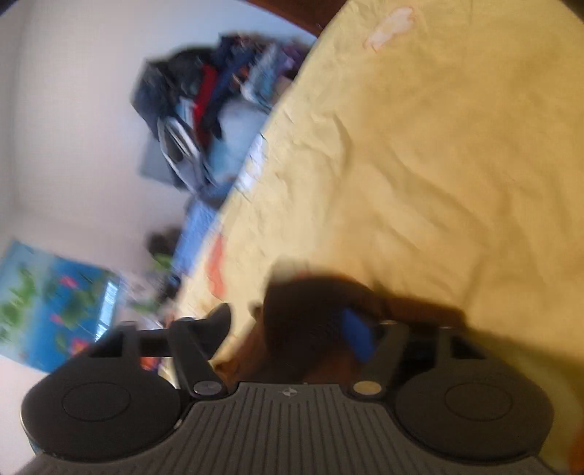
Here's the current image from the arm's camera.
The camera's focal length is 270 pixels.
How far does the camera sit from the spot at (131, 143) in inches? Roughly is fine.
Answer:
83 inches.
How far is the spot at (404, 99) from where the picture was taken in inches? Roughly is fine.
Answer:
6 inches.
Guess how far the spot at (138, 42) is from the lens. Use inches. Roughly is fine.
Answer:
59 inches.
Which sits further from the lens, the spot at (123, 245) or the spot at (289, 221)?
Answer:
The spot at (123, 245).
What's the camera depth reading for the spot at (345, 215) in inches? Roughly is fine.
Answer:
8 inches.
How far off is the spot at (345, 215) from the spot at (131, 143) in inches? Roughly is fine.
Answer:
101 inches.
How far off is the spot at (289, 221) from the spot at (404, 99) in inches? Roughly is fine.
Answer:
7 inches.
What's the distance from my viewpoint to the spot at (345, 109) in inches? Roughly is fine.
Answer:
9 inches.
